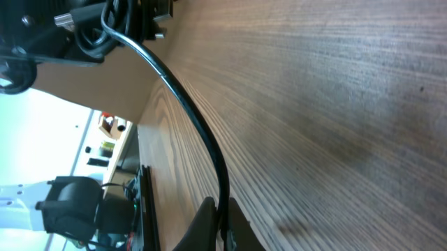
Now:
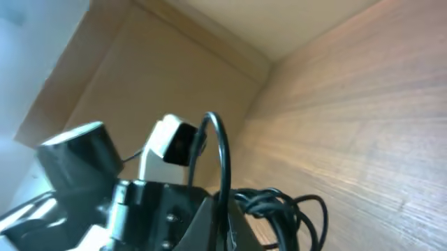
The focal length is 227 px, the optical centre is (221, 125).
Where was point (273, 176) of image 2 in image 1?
[210, 46]
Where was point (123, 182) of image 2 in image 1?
moved
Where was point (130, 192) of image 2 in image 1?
moved
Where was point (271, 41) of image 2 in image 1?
out of view
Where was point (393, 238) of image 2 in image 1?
[309, 63]
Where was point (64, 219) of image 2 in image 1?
out of view
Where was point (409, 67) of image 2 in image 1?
out of view
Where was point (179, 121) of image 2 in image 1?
moved
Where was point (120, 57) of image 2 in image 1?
out of view
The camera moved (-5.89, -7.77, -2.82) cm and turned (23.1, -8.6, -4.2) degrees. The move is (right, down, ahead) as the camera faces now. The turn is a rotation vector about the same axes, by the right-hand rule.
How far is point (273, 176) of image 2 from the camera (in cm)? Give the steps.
Same point in image 1: (210, 46)
Lens distortion: small
Corrected for the turn = (210, 46) rotated by (-23.1, 8.6, 4.2) degrees = (247, 141)
Parallax in y = 141 - 176 = -35 px
Pixels from centre = 141 - 125 = 16 px
Depth = (focal length · move down - pixels from centre · move ahead) / parallax = (227 · (-7.77) - 16 · (-2.82)) / (-35) = (-1763.79 - (-45.12)) / (-35) = -1718.67 / (-35) = 49.1 cm
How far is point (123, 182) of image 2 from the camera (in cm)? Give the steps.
Same point in image 1: it moved, so can't triangulate
Depth ≈ 18.8 cm
